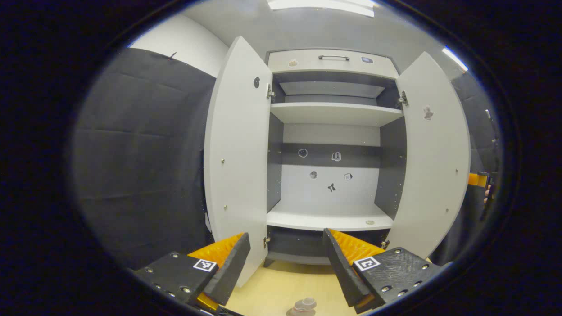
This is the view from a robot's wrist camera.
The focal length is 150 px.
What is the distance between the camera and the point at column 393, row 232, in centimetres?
33 cm.
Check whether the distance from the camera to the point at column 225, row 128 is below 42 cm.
Yep.
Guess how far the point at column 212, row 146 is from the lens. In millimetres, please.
230 mm.
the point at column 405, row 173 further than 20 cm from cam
Yep.
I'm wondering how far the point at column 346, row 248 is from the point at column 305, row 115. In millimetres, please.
549 mm.
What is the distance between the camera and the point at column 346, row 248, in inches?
4 in.
